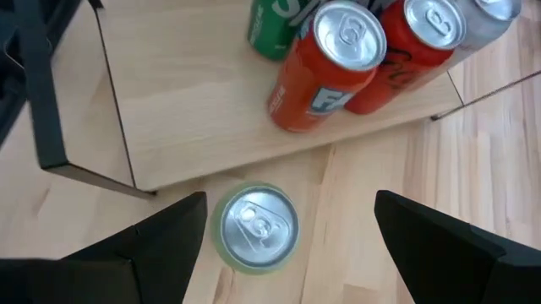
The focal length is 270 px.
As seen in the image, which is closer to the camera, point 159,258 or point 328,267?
point 159,258

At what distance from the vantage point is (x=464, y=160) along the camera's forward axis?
391 millimetres

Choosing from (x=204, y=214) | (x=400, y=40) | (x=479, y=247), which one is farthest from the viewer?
(x=400, y=40)

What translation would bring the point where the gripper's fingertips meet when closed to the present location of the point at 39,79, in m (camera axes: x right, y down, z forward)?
(-0.112, -0.051, 0.010)

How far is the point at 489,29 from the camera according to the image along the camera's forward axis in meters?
0.235

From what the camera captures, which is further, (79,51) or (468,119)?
(468,119)

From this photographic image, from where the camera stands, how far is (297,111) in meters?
0.240

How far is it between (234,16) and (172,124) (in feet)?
0.503

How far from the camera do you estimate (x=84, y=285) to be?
0.149ft

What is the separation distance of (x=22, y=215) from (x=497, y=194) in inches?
22.69

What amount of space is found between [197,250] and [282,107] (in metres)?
0.183

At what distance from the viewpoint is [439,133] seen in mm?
393

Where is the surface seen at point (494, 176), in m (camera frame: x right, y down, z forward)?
(0.330, 0.032, 0.395)

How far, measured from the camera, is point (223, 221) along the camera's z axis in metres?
0.181

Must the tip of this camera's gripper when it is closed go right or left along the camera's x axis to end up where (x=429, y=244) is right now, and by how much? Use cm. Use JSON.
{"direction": "right", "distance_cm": 3.5}

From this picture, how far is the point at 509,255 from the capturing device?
57mm

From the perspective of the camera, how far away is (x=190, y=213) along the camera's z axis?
8.7 cm

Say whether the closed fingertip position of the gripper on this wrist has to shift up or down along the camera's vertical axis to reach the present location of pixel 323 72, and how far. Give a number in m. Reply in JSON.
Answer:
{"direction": "up", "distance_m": 0.075}

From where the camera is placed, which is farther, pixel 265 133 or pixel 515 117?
pixel 515 117

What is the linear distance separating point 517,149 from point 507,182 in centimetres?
6.3

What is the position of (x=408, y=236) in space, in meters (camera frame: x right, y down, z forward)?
(0.044, 0.026, 0.085)

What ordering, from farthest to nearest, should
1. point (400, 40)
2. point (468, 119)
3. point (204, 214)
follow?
point (468, 119), point (400, 40), point (204, 214)

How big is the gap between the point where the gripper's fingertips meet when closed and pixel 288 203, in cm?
8.3

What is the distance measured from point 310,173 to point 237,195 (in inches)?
6.34

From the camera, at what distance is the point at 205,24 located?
0.309 m

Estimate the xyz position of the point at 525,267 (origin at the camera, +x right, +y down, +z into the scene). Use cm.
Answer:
(4.8, 2.1, 5.1)

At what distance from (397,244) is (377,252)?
264 millimetres
